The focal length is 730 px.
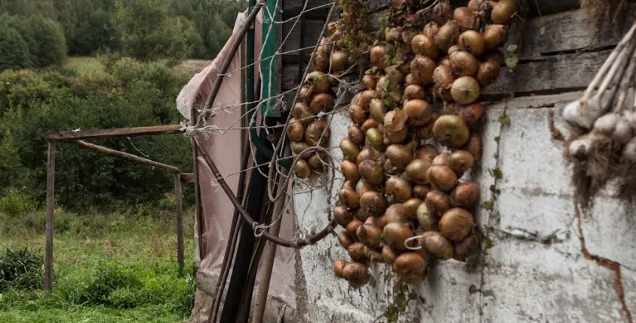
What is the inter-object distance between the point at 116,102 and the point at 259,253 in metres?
25.1

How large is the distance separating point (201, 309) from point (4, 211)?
17575 millimetres

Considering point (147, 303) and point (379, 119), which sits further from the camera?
point (147, 303)

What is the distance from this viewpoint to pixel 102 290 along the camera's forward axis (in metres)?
9.92

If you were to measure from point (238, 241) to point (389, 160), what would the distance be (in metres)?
1.76

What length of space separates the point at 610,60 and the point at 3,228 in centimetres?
1962

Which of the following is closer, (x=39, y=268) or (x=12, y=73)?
(x=39, y=268)

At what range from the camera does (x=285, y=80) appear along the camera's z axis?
4407 mm

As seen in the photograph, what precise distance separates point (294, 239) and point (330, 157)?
1.81 ft

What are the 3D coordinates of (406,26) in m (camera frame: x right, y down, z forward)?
(0.36, -0.55, 2.97)

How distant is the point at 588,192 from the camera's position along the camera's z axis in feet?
6.68

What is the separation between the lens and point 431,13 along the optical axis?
2863mm

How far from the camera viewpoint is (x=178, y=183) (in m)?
11.3

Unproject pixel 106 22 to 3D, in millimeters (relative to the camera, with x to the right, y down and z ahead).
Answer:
(-20437, -13467, 69629)

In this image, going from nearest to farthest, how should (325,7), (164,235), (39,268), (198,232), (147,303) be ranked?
(325,7) → (198,232) → (147,303) → (39,268) → (164,235)

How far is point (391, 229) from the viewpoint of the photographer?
2.80 meters

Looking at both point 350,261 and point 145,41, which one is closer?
point 350,261

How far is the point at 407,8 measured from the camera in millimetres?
3013

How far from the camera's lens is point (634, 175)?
1.91 metres

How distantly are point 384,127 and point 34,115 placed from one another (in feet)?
88.8

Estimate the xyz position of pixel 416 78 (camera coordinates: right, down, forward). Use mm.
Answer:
(376, -320, 2822)

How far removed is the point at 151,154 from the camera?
85.7 feet

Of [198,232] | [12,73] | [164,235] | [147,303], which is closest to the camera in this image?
[198,232]
